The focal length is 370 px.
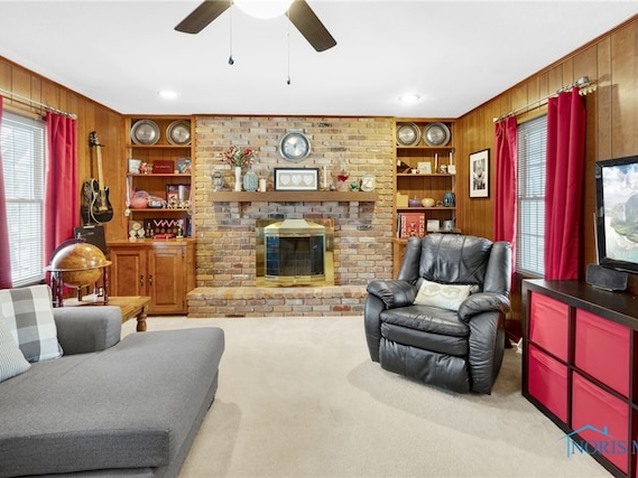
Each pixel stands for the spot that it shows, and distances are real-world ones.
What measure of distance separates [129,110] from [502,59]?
4045 mm

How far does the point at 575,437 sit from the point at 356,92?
3.28 metres

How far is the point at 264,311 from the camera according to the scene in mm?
4362

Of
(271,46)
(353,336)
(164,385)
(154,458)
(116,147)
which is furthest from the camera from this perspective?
(116,147)

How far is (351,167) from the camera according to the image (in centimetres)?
476

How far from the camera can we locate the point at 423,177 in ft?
16.2

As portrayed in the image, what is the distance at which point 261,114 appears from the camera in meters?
4.64

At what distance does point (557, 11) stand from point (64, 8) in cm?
296

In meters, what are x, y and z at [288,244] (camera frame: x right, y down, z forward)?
(-0.39, 0.07, 4.74)

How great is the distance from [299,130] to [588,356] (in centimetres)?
383

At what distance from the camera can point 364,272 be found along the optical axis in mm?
4828

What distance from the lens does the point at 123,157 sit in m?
4.67

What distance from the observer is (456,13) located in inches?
87.6

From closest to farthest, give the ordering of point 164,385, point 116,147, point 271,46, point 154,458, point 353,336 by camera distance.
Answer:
1. point 154,458
2. point 164,385
3. point 271,46
4. point 353,336
5. point 116,147

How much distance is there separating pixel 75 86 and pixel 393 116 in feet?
11.5

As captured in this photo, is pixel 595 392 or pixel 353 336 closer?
pixel 595 392

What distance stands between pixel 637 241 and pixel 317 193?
10.4 ft

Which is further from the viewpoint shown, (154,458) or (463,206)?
(463,206)

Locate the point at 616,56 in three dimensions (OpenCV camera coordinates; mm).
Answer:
(1942, -1194, 2355)

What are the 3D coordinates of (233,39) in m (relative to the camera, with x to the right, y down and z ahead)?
(-0.60, -1.42, 2.62)

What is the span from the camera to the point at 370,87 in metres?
3.59

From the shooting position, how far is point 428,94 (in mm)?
3776
